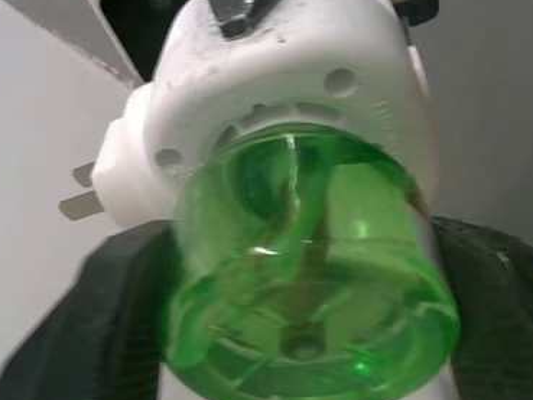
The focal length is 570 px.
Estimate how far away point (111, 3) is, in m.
0.187
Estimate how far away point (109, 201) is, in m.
0.121
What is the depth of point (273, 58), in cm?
9.4
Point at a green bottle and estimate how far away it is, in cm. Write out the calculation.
Location: (314, 308)
Endpoints: (182, 271), (438, 271)
Size in the image = 438 - 182 = 256 px
Physical size ≈ 3.6 cm
Depth = focal length × physical size / size in the image = 570 × 3.6 / 256 = 8.0 cm
